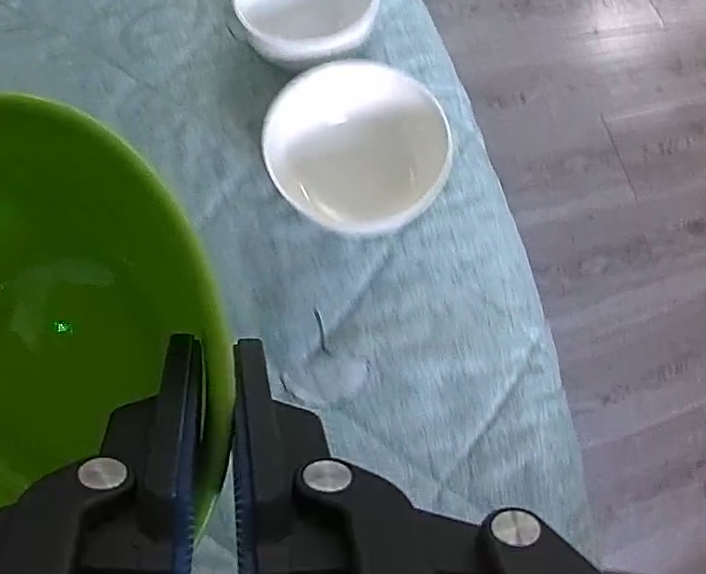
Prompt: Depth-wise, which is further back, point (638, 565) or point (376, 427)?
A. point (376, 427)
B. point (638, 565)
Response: B.

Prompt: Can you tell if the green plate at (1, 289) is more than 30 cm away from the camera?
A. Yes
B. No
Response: B.

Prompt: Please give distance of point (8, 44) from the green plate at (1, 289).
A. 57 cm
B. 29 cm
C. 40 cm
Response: C.

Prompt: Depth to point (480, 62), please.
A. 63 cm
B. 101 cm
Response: B.

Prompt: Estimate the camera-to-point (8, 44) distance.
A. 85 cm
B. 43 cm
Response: B.

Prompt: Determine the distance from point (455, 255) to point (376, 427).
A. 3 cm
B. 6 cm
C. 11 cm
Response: C.

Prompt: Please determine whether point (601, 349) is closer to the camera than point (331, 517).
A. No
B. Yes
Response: A.

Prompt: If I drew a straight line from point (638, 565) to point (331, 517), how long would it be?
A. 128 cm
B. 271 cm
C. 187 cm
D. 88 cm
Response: D.

